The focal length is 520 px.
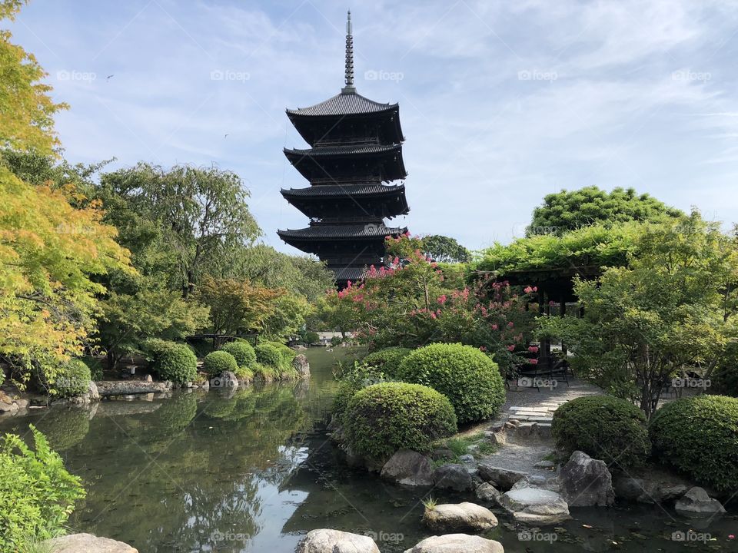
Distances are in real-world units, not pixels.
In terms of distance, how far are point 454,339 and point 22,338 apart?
7597 millimetres

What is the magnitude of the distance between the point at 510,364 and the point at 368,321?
3595 mm

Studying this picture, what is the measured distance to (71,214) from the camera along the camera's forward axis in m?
8.30

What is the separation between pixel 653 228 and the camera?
7547mm

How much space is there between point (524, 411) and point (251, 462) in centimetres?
446

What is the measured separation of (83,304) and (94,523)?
5.77 m

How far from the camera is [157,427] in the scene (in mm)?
10453

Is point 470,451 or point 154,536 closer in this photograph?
point 154,536

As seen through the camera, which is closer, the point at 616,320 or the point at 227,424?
the point at 616,320

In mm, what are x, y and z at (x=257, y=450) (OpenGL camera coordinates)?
(-1858, -2912, -8656)

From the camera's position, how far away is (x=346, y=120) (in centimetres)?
3266

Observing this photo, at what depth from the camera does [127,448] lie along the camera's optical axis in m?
8.72

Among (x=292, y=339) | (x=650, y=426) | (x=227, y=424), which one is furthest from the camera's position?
(x=292, y=339)

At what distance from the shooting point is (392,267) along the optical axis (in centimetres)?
1225

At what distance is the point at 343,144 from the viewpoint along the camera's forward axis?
108 feet

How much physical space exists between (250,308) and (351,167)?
17.1 meters

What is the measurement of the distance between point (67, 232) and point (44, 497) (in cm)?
498

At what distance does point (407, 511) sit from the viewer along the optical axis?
18.9 feet

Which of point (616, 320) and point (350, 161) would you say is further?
point (350, 161)

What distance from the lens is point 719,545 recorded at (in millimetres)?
4746

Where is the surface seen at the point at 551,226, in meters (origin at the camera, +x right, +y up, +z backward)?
(8.15, 2.21, -23.09)

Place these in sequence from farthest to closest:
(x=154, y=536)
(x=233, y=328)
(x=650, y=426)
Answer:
(x=233, y=328), (x=650, y=426), (x=154, y=536)

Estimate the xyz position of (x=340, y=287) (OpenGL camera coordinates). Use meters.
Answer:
(-1.85, -0.71, -33.19)
